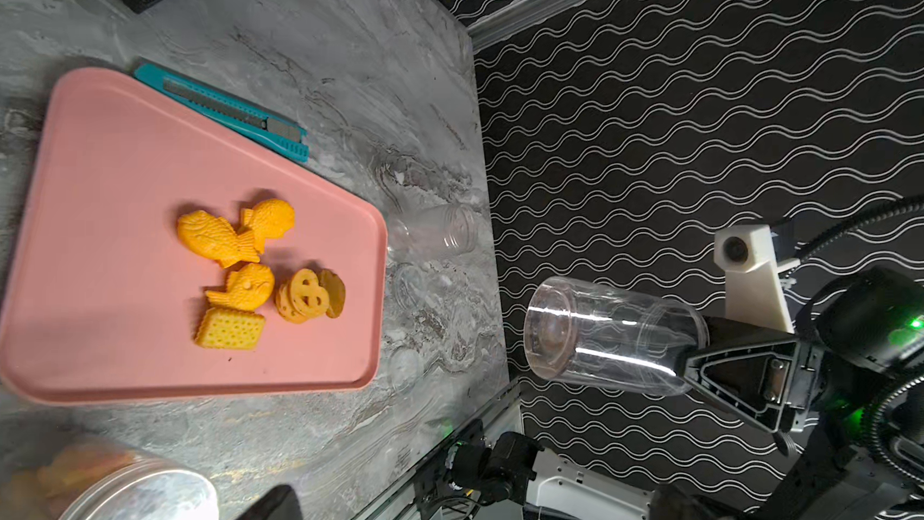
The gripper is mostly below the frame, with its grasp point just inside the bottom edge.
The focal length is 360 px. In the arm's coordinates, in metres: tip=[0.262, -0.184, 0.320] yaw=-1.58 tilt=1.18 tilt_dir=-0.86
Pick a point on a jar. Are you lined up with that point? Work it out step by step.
Jar: pixel (100, 518)
Spot straight below the gripper: (73, 429)
Error right in the image ≈ -0.018 m, ignoring height (the point only appears right of the landing spot because of the viewpoint)
Error up in the image ≈ -0.027 m
Image right, in the arm's axes = (cos(yaw), sin(yaw)) = (cos(-1.58), sin(-1.58)) = (-0.009, -1.000)
Image up, in the arm's axes = (-sin(yaw), cos(yaw)) = (1.000, -0.009)
Move = error right × image right + error up × image up = -0.018 × (-0.009, -1.000) + (-0.027) × (1.000, -0.009) = (-0.027, 0.018) m
Target = tip + move = (0.262, -0.184) + (-0.027, 0.018) = (0.235, -0.166) m
Length of the move = √((-0.027)² + 0.018²) = 0.032 m
Lined up (within 0.02 m)? 0.032 ≥ 0.02, so no
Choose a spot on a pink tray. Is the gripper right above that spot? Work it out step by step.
Pink tray: pixel (103, 307)
Spot straight below the gripper: (73, 429)
Error right in the image ≈ 0.001 m
Error up in the image ≈ 0.077 m
Image right, in the arm's axes = (cos(yaw), sin(yaw)) = (cos(-1.58), sin(-1.58)) = (-0.009, -1.000)
Image up, in the arm's axes = (-sin(yaw), cos(yaw)) = (1.000, -0.009)
Move = error right × image right + error up × image up = 0.001 × (-0.009, -1.000) + 0.077 × (1.000, -0.009) = (0.077, -0.002) m
Target = tip + move = (0.262, -0.184) + (0.077, -0.002) = (0.339, -0.186) m
Length of the move = √(0.077² + (-0.002)²) = 0.077 m
Lined up (within 0.02 m)? 0.077 ≥ 0.02, so no
